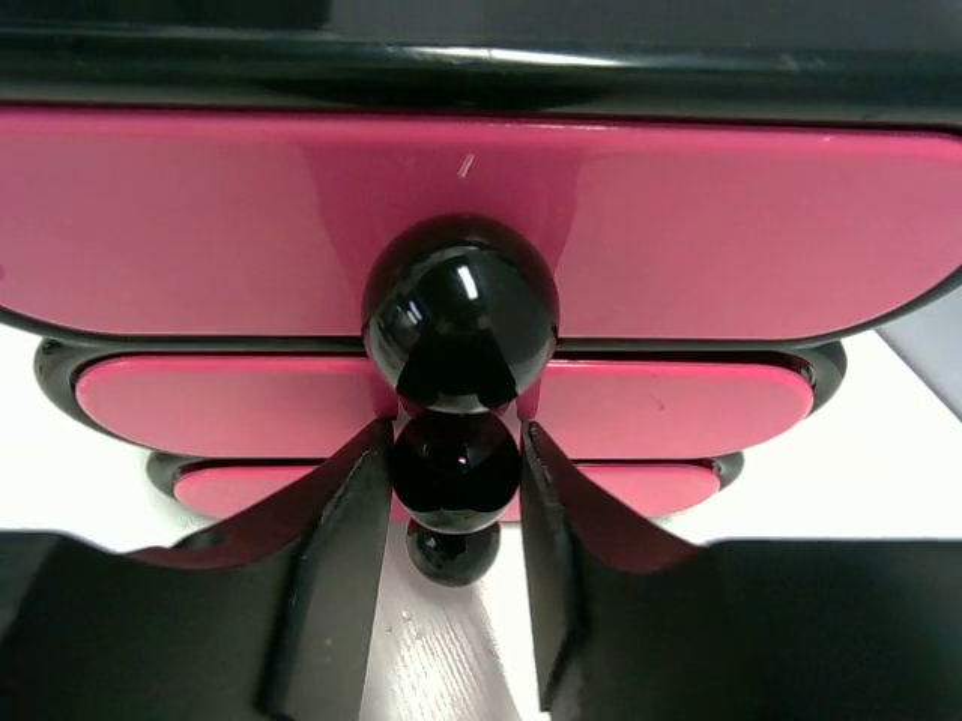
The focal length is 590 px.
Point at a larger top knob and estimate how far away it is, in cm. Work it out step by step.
Location: (459, 293)
Edge pixels: (461, 215), (461, 413)
Size in the image = 413 − 215 = 198 px
Physical size ≈ 3.4 cm
Depth = focal length × physical size / size in the image = 590 × 3.4 / 198 = 10.1 cm
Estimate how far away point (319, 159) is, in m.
0.087
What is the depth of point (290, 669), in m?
0.069
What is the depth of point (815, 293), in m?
0.114
